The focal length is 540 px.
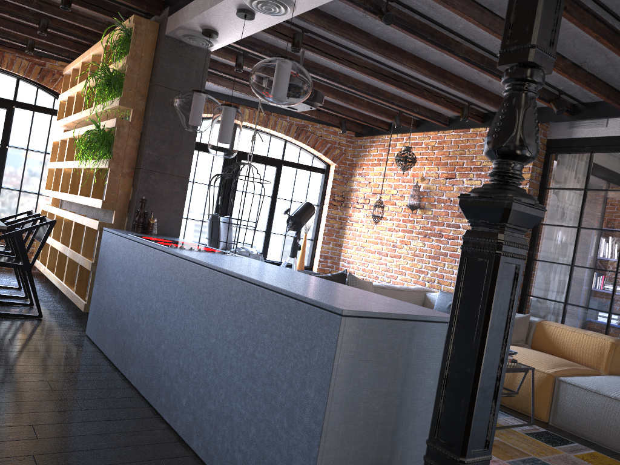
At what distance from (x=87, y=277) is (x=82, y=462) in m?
2.76

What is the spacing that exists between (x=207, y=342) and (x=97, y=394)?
0.93m

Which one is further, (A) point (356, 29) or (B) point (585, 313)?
(B) point (585, 313)

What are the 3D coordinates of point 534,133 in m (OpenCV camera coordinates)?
(0.68, -0.31, 1.63)

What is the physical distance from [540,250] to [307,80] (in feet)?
12.0

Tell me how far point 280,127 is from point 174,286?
503cm

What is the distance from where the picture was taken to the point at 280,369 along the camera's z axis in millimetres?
1940

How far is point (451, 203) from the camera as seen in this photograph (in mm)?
6290

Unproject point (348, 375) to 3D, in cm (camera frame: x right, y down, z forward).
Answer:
(13, 45, 175)

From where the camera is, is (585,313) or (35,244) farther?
(35,244)

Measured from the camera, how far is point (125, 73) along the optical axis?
4252mm

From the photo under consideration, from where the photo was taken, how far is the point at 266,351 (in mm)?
2031

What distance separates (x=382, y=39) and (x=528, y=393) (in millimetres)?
2981

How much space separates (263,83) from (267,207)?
42556 mm

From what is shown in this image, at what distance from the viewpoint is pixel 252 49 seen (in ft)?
15.9

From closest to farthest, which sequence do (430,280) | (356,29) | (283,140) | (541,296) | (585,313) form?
(356,29) → (585,313) → (541,296) → (430,280) → (283,140)

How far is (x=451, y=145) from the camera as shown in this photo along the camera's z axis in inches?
252

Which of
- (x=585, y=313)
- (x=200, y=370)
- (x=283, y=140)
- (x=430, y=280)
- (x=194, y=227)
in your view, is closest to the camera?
(x=200, y=370)

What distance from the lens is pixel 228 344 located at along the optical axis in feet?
7.47

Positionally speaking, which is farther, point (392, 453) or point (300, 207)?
point (300, 207)

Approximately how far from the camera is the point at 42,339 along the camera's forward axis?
3.81 meters

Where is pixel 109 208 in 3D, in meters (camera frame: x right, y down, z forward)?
(-1.59, -0.22, 4.27)

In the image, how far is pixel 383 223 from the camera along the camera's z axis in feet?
23.5
